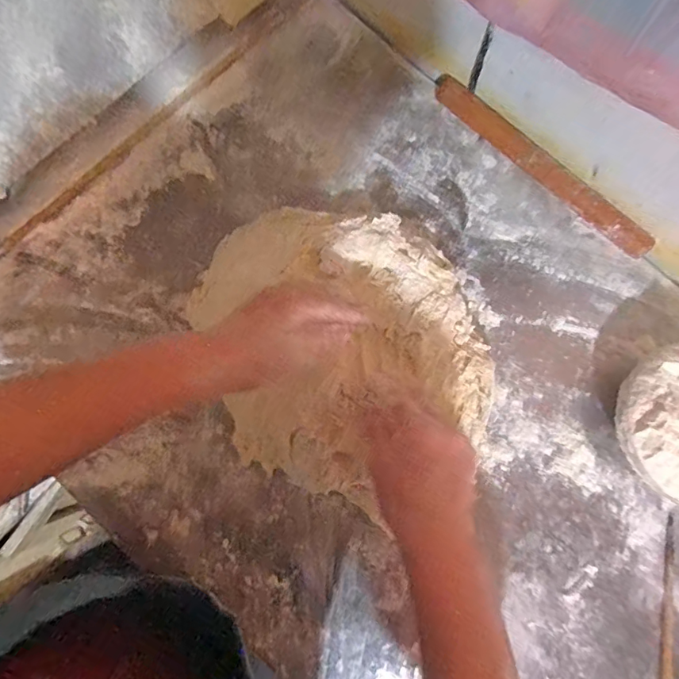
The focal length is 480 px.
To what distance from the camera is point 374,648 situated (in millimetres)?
441

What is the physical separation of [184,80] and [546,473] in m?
0.577

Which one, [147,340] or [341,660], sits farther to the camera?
[147,340]

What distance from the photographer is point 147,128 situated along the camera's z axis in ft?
1.754

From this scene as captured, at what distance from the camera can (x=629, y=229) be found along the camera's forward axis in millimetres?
510

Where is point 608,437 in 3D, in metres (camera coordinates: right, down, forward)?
(0.273, 0.100, 0.484)

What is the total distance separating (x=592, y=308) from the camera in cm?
50.5

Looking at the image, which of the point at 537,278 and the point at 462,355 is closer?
the point at 462,355

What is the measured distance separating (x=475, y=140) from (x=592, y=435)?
0.347m

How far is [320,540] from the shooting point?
18.21 inches

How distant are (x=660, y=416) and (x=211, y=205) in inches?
18.75

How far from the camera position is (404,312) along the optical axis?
0.451 meters

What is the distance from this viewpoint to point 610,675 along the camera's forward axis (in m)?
0.444

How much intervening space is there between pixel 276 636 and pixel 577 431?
35.3cm

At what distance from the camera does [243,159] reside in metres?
0.534

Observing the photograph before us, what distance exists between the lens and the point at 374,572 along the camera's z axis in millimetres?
456

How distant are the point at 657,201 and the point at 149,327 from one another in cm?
52.9

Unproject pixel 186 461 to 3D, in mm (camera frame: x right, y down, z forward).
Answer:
(-151, 121, 472)

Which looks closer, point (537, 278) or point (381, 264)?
point (381, 264)

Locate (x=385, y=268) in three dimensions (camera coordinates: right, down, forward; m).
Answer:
(0.044, -0.068, 0.456)

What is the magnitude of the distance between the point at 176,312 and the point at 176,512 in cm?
19.9
